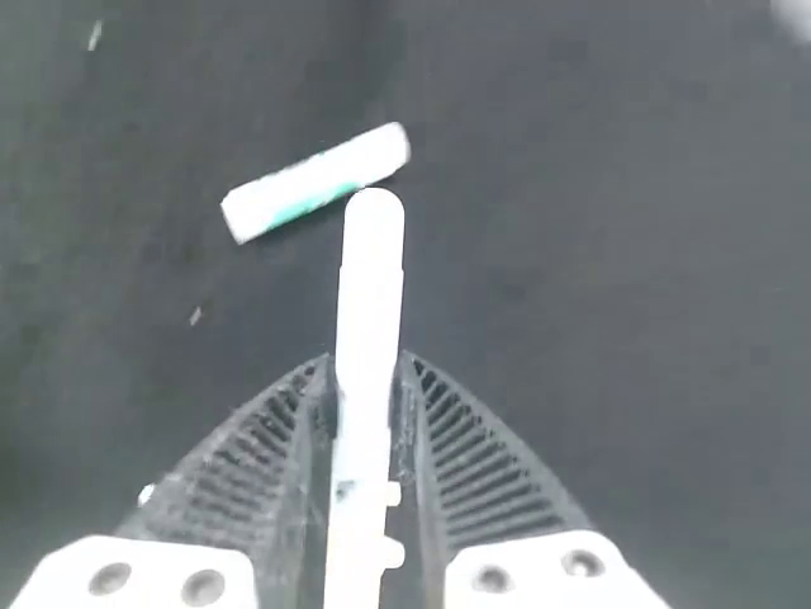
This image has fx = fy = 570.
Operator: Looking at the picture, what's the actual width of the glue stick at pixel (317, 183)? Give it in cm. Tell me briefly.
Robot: To fit around the glue stick at pixel (317, 183), the fingers should spread 2.3 centimetres.
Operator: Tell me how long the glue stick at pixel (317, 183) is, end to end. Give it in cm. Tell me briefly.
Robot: At full length, the glue stick at pixel (317, 183) measures close to 9.7 centimetres.
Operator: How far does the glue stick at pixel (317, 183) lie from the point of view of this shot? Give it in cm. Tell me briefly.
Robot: Looking through the camera, the glue stick at pixel (317, 183) is about 27.1 centimetres away.
